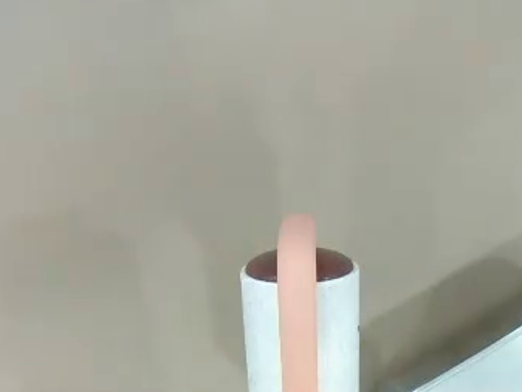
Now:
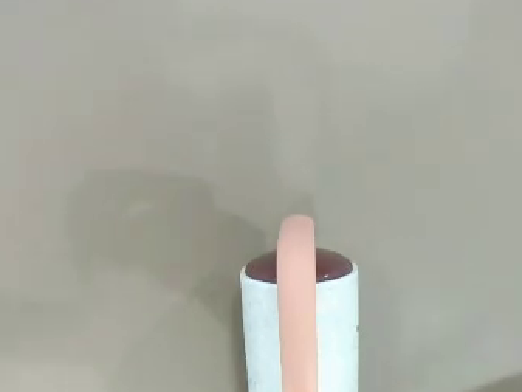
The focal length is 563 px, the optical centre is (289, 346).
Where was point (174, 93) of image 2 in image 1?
[72, 147]
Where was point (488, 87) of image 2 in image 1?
[332, 24]
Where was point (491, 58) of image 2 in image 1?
out of view
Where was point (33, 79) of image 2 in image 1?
out of view
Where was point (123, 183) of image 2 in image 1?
[61, 221]
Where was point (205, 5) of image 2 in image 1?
[70, 77]
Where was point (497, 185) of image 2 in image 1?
[376, 101]
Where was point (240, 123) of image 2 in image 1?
[126, 147]
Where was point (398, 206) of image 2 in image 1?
[281, 156]
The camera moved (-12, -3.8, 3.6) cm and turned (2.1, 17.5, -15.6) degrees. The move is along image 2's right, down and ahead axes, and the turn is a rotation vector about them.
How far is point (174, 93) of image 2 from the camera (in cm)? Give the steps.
In image 1: (72, 147)
Lens distortion: too large to triangulate
Depth by eye ≈ 20.5 cm
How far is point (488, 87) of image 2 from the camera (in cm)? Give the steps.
In image 1: (332, 24)
Lens distortion: too large to triangulate
Depth by eye ≈ 25.9 cm
